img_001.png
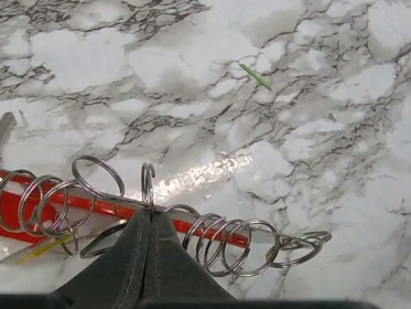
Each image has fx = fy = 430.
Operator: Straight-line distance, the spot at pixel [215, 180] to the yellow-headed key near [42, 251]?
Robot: They're about 11.1cm apart.
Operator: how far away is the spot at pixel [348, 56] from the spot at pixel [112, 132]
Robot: Somewhere around 20.0cm.
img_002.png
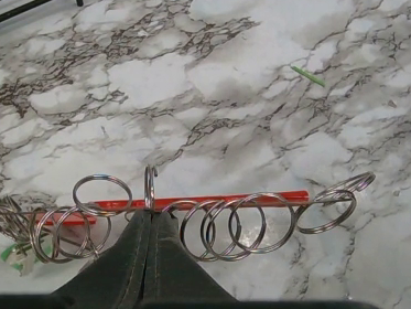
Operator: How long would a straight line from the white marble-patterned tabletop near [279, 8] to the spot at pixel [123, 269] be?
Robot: Estimated: 31.0cm.
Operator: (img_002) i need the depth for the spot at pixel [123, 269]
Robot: Somewhere near 9.2cm.
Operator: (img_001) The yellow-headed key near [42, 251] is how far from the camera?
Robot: 21.9cm.
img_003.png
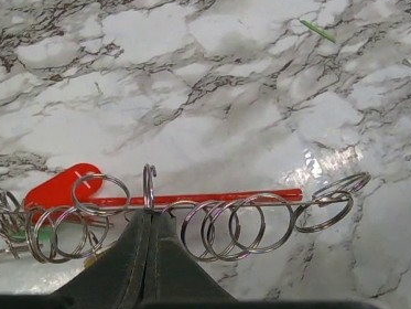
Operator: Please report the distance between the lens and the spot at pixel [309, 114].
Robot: Roughly 28.9cm from the viewpoint.
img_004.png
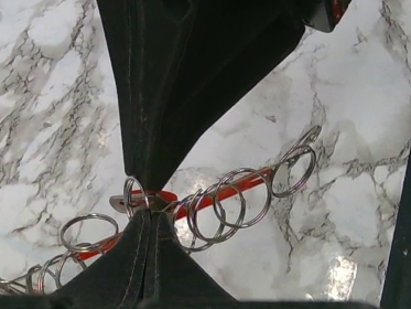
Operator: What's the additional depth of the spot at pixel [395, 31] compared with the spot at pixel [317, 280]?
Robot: That's about 13.3cm.
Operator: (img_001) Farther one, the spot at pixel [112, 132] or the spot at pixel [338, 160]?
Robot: The spot at pixel [338, 160], it's more distant.
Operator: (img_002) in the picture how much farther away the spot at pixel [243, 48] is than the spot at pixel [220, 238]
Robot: by 6.6cm
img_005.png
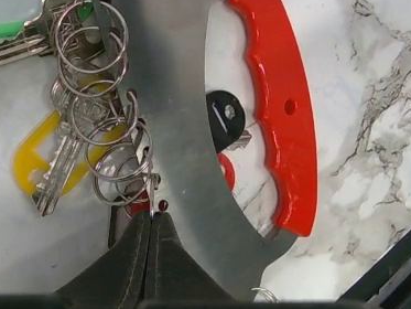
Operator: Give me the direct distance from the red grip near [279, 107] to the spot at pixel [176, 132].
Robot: Looks like 5.1cm.
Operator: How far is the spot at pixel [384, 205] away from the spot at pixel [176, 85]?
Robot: 14.2cm or so.
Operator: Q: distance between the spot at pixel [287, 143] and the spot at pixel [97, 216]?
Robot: Best guess: 8.5cm.
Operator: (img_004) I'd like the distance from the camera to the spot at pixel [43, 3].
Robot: Approximately 42.3cm.
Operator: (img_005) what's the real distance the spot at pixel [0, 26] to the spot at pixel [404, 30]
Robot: Roughly 19.4cm.
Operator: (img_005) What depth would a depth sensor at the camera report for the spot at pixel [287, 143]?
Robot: 18.7cm, roughly.
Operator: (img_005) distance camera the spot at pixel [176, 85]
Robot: Approximately 15.2cm.
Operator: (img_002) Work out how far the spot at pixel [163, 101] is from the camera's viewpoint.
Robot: Roughly 31.1cm from the viewpoint.
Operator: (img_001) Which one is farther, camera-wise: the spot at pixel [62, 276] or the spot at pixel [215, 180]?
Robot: The spot at pixel [215, 180] is the farther one.
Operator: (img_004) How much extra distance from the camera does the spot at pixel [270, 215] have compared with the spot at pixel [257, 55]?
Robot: It's 15.7cm farther away.
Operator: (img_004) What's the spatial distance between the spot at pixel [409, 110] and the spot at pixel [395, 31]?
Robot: I'd say 9.5cm.
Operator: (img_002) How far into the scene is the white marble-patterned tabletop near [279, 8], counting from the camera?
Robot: 35.6cm or so.
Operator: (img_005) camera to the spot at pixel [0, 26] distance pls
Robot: The camera is 13.0cm from the spot at pixel [0, 26].
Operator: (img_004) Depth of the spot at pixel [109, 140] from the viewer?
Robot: It's about 33.9cm away.
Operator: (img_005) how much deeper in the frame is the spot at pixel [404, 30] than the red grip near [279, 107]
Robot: I'd say 4.6cm.
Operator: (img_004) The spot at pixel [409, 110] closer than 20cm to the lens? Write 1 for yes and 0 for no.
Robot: 0
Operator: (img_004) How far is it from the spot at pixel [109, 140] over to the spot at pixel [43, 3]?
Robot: Straight line: 18.5cm.
